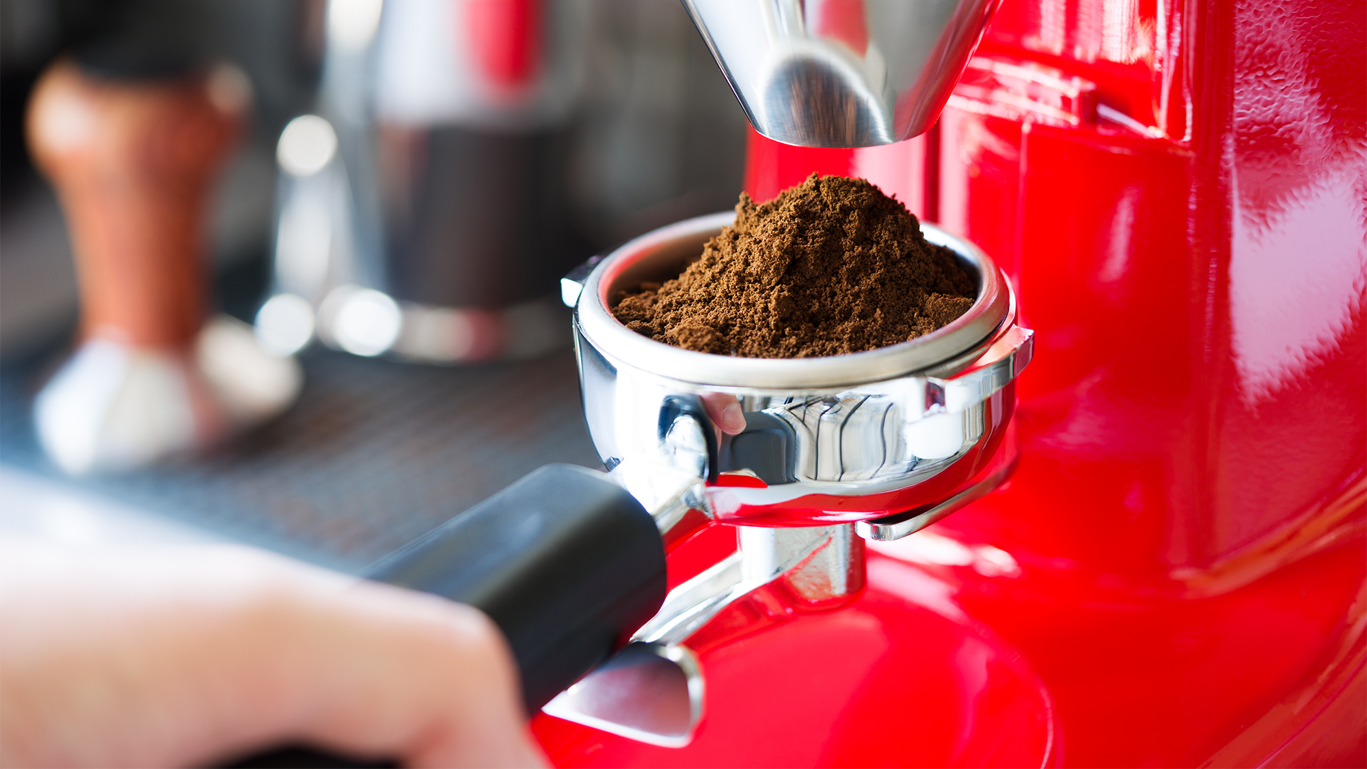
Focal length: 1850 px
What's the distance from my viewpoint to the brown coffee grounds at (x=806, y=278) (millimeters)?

330 mm

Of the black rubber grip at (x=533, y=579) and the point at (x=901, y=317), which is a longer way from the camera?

the point at (x=901, y=317)

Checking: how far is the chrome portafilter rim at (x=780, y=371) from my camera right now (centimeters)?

30.0 cm

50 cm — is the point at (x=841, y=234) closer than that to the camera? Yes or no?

yes

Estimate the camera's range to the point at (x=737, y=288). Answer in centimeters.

32.9 cm

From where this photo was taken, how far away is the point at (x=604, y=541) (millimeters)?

290 mm

